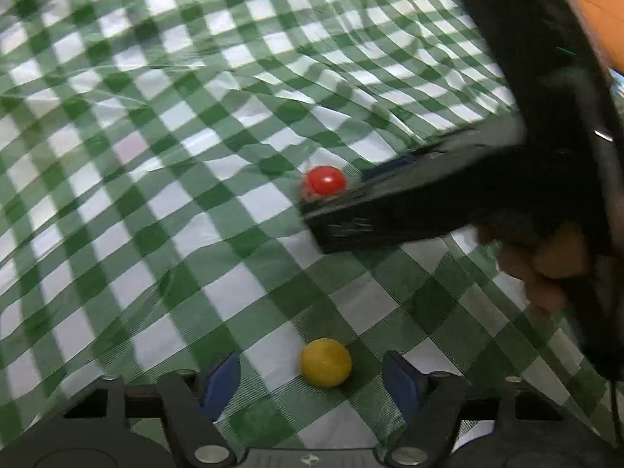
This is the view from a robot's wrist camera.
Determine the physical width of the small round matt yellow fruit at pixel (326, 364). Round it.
1 inch
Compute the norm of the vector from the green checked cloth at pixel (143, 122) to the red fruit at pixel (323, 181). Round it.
9 inches
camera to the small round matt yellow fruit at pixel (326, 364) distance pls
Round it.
7 inches
